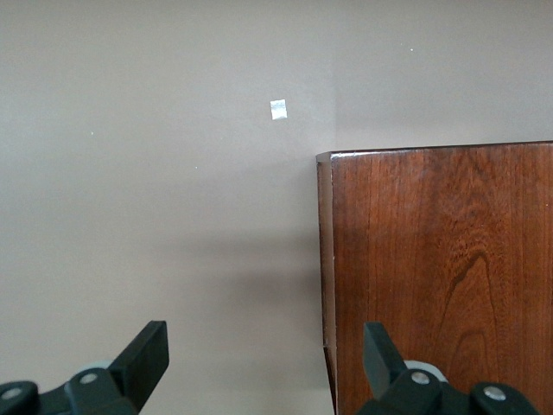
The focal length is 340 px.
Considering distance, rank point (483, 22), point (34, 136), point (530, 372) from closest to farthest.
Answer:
point (530, 372)
point (483, 22)
point (34, 136)

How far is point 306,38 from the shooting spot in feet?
1.70

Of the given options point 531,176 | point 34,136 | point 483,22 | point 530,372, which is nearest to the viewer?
point 531,176

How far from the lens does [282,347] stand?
591 millimetres

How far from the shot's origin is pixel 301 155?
1.787 feet

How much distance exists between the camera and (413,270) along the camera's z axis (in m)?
0.36

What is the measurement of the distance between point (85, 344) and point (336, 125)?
584 millimetres

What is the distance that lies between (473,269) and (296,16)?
435 millimetres

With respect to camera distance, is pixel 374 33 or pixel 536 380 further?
pixel 374 33

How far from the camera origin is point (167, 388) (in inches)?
23.92

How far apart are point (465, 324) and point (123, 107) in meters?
0.57

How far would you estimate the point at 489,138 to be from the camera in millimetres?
535

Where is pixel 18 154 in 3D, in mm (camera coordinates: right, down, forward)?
(-436, -95, 555)

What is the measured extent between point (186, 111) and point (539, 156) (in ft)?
1.55

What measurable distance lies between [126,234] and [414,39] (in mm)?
564

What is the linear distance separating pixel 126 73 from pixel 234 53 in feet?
0.58

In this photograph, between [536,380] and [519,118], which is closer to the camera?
[536,380]

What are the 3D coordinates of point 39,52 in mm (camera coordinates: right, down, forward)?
(-383, -254, 531)

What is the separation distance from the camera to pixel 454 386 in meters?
0.38

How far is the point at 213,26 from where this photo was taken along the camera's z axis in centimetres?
51.8

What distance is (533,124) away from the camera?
0.53 m

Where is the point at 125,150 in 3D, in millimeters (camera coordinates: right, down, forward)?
(-253, -101, 549)
